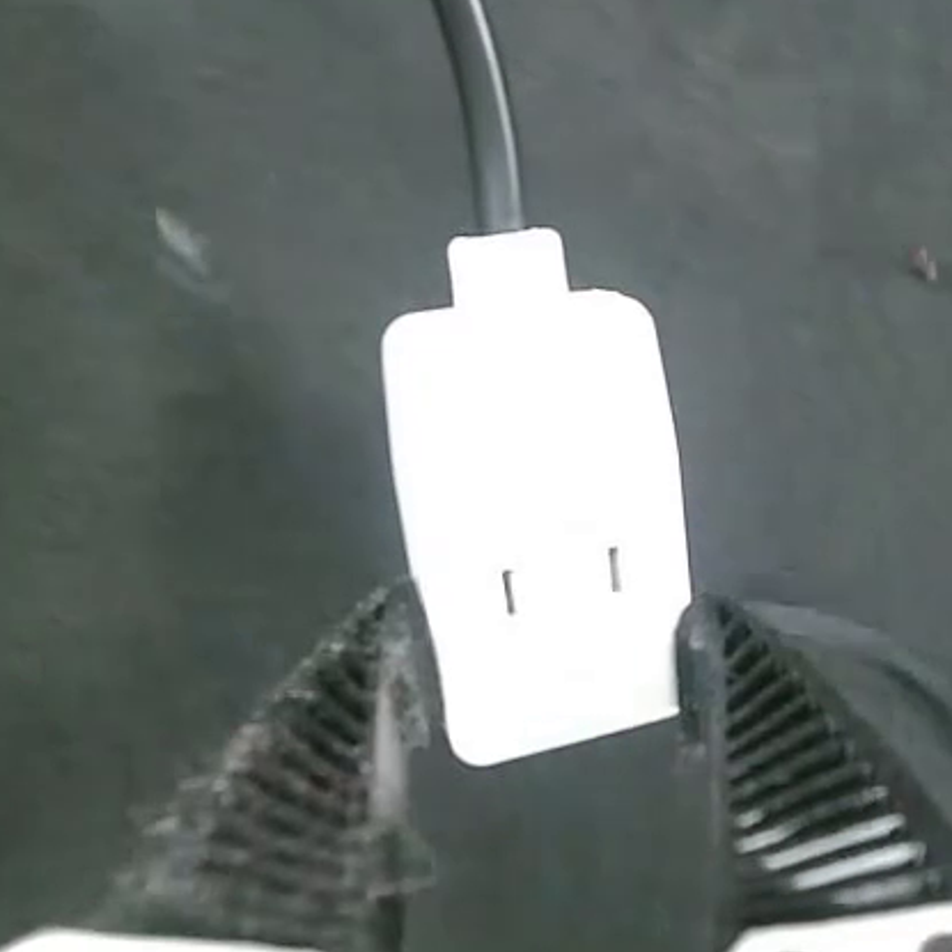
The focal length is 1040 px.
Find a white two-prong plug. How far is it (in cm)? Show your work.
Location: (537, 487)
Opposite edges: (497, 235), (581, 739)
Size in the image = √((581 − 497)² + (739 − 235)²) = 511 px
Real size ≈ 6.2 cm
Depth = focal length × real size ÷ size in the image = 1040 × 6.2 ÷ 511 = 12.6 cm
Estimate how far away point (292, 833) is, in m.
0.090
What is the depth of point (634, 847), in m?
0.209
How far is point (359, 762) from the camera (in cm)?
9.9
